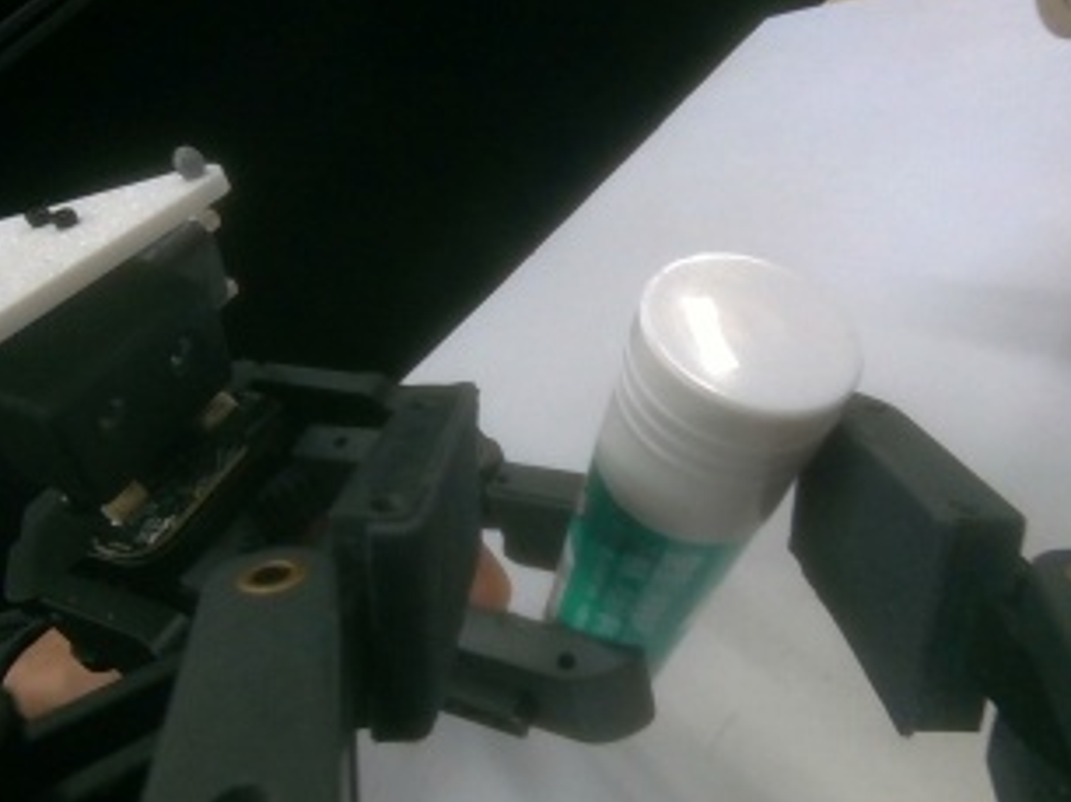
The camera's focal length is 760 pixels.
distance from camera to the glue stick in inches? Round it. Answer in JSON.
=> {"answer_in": 3}
